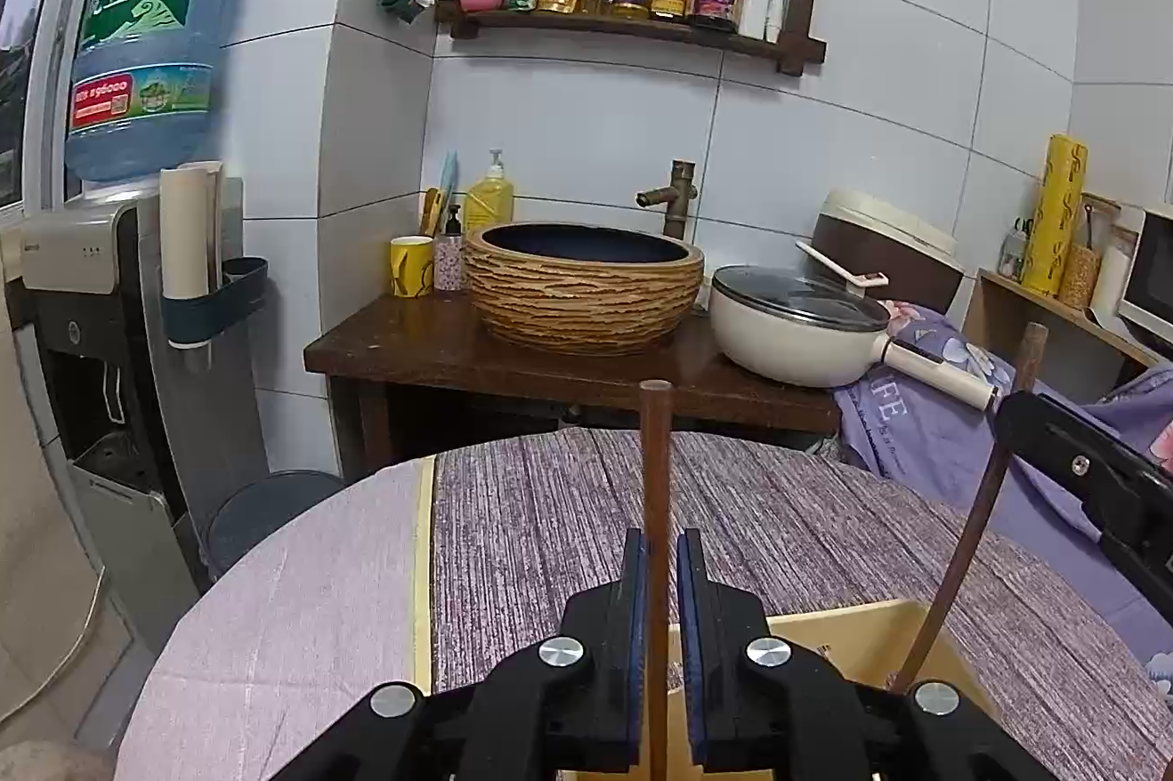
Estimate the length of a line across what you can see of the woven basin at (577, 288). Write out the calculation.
Actual size: about 33.2 cm
Opposite edges: (467, 275), (692, 303)
Size in the image = sqrt((692 - 467)^2 + (303 - 275)^2) = 227 px
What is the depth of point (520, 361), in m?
0.74
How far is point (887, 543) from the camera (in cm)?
47.6
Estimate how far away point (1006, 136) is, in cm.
98.5
